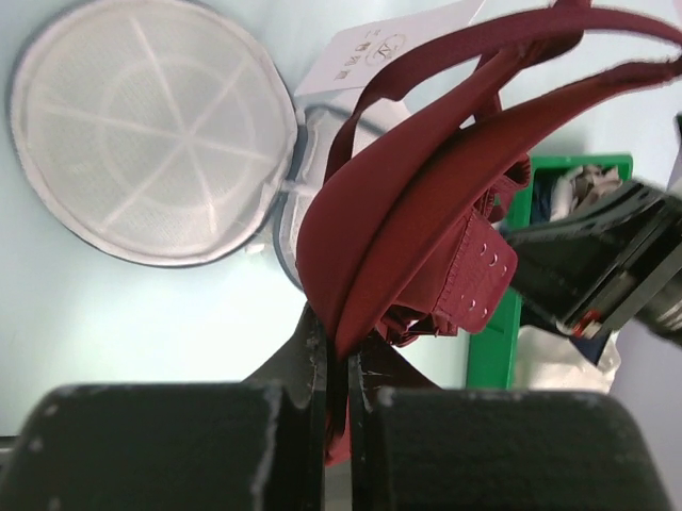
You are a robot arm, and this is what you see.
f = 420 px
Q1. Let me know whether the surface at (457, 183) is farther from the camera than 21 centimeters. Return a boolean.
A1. false

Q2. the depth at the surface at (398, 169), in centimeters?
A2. 9.8 centimeters

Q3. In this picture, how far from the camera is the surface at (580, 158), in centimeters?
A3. 44.1 centimeters

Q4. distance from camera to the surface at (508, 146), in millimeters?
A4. 95 millimeters

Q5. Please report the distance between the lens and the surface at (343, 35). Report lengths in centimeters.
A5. 30.0 centimeters

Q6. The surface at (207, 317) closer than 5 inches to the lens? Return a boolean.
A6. false

